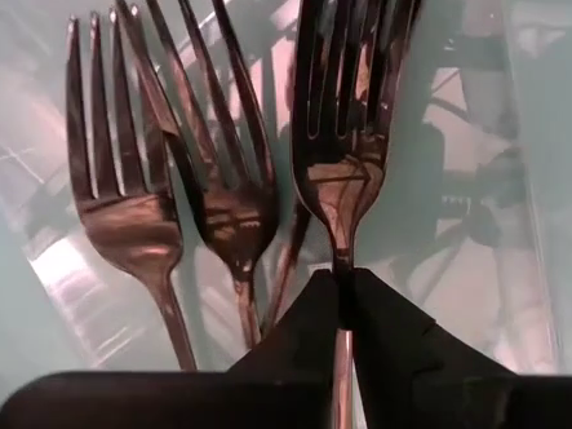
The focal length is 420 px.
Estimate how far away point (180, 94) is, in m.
0.10
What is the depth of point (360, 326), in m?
0.08
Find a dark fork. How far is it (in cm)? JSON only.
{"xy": [129, 213], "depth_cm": 10.6}
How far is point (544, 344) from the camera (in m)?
0.12
